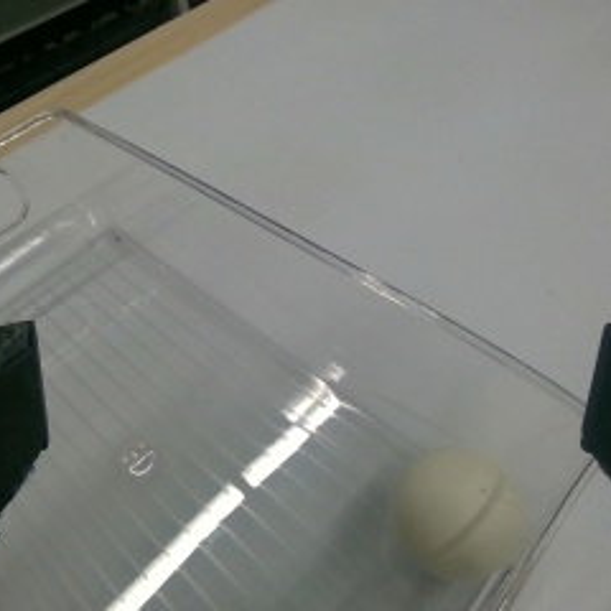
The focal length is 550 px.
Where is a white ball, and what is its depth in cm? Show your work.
Position in the image: (456, 512)
Endpoints: (414, 560), (503, 471)
Size in the image = √((503 - 414)² + (560 - 471)²) = 126 px
Actual size ≈ 3.8 cm
Distance from the camera = focal length · actual size / size in the image = 550 · 3.8 / 126 = 16.6 cm
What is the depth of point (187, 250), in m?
0.295
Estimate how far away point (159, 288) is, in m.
0.278
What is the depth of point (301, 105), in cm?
37.0
